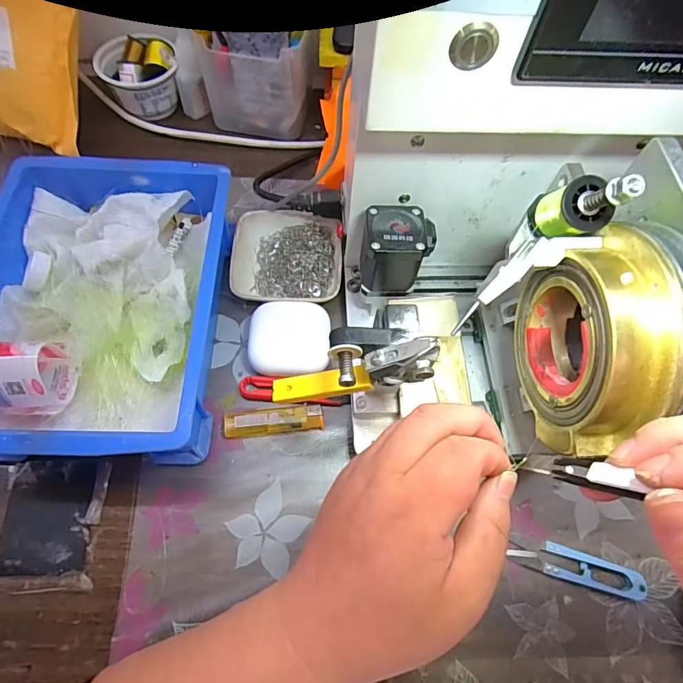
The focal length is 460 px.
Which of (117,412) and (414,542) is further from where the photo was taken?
(117,412)

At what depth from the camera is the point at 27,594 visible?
0.311 meters

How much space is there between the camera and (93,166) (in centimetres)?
38.1

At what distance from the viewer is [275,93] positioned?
45.8 centimetres

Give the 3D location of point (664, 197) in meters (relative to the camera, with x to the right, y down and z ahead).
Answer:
(0.157, -0.070, 0.223)

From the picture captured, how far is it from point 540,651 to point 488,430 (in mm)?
210

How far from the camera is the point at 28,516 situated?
330mm

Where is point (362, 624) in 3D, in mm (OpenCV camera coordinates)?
(8, 110, 178)

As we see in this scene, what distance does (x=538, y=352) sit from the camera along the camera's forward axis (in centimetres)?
26.9

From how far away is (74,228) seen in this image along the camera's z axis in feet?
1.273

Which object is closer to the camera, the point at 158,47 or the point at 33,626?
the point at 33,626

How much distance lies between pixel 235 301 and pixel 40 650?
28.5 centimetres

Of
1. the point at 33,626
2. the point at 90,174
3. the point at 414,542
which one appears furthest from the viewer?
the point at 90,174

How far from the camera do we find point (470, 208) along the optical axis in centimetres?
35.0

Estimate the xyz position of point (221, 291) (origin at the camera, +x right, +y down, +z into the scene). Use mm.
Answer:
(-110, -46, 418)

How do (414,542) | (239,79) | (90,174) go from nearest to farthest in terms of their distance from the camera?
(414,542) < (90,174) < (239,79)

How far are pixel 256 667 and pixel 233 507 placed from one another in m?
0.158

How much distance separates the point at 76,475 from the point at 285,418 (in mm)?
160

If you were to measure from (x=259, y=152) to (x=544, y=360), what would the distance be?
37.7 cm

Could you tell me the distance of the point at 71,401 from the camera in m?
0.347

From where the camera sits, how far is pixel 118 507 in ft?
1.105

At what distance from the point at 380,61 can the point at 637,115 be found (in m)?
0.153

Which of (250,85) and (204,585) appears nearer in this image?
(204,585)
